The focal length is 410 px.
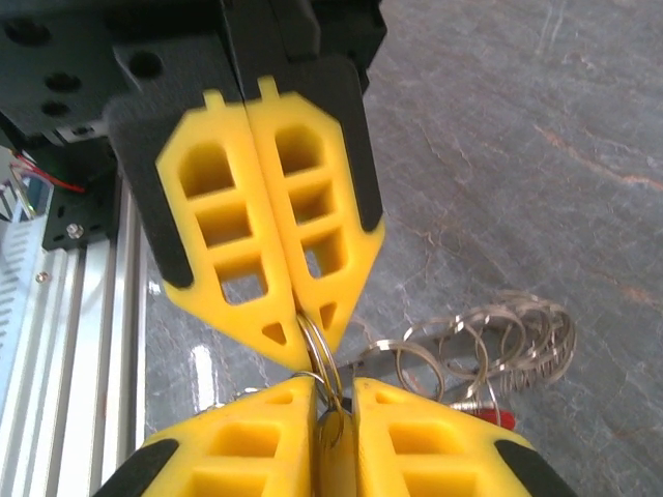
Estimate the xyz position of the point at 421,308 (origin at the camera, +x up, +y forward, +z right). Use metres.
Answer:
(-0.047, 0.301, 0.063)

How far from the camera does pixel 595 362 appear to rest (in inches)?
10.34

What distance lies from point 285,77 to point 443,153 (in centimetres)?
32.4

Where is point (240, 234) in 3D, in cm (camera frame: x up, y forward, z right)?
(0.3, 9.6, -2.2)

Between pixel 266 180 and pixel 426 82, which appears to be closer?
pixel 266 180

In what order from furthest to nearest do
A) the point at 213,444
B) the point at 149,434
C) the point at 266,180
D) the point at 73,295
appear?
the point at 73,295 → the point at 149,434 → the point at 266,180 → the point at 213,444

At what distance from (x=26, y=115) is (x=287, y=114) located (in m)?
0.062

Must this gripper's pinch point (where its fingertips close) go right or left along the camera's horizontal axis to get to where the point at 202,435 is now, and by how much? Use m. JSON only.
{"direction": "left", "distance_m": 0.022}

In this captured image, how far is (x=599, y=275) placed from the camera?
0.971 feet

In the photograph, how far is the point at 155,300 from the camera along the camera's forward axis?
1.101 feet

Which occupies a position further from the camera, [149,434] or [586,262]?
[586,262]

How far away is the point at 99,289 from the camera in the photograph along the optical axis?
0.352 m

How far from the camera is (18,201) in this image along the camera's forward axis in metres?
0.429

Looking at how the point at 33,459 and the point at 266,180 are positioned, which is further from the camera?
the point at 33,459

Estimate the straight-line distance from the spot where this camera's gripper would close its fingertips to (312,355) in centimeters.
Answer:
1.1

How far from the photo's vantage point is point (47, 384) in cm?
30.7

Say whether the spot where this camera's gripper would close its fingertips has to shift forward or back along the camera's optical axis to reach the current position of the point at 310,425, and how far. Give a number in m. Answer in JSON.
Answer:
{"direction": "back", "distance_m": 0.019}

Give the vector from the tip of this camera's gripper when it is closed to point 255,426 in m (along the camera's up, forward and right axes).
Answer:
(0.003, -0.022, -0.014)

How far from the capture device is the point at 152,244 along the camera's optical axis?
82 millimetres

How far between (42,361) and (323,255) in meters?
0.324

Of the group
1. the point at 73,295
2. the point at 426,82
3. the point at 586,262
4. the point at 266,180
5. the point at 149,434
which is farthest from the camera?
the point at 426,82

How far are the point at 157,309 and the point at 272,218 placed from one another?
28.2 cm

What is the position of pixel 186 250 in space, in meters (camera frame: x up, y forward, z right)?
(-0.001, 0.084, -0.031)

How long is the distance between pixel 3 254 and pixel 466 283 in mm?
430

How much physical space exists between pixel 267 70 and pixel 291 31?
10 mm

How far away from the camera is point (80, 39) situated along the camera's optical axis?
8.0cm

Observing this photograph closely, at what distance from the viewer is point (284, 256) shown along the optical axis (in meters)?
0.091
